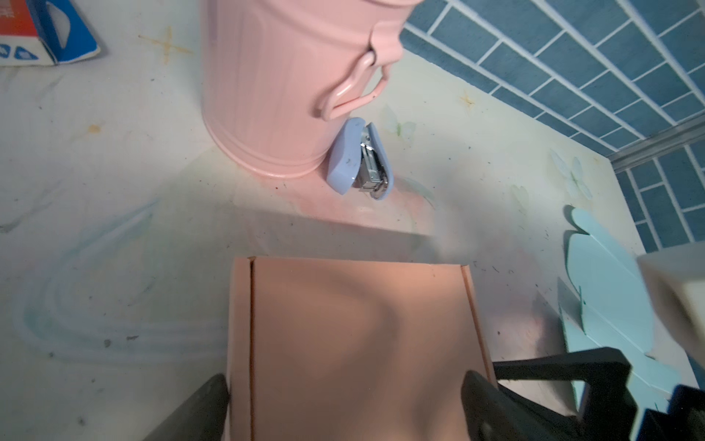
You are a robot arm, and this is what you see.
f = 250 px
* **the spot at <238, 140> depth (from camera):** 15 centimetres
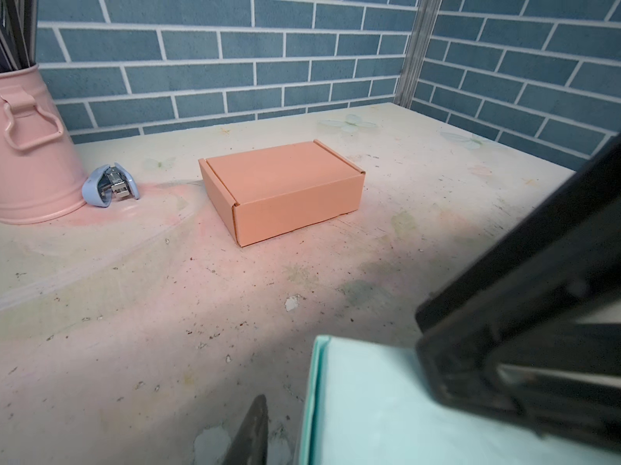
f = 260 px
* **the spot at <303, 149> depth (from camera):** 33 centimetres
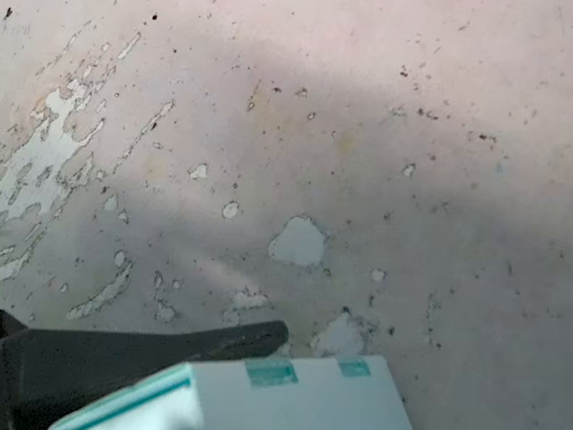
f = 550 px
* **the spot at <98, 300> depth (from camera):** 24 centimetres
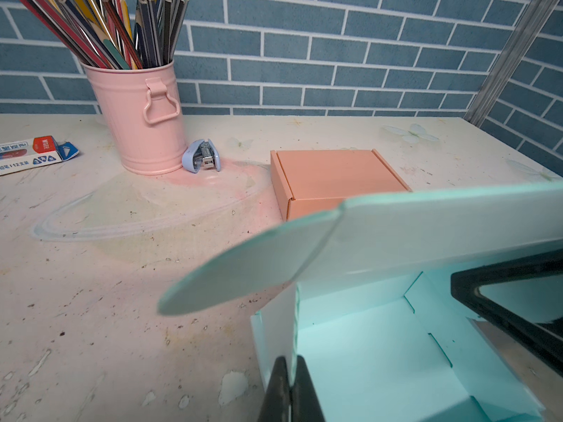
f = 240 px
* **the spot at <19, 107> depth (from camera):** 45 centimetres
